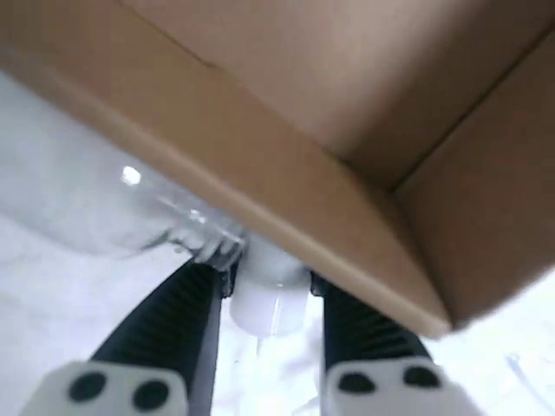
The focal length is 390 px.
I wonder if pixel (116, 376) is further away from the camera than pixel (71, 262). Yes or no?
No
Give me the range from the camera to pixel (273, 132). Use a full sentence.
Measured from the camera, pixel (273, 132) is 8 centimetres away.
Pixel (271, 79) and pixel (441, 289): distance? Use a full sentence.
The real-world distance between pixel (271, 79) and pixel (441, 289) is approximately 6 centimetres.
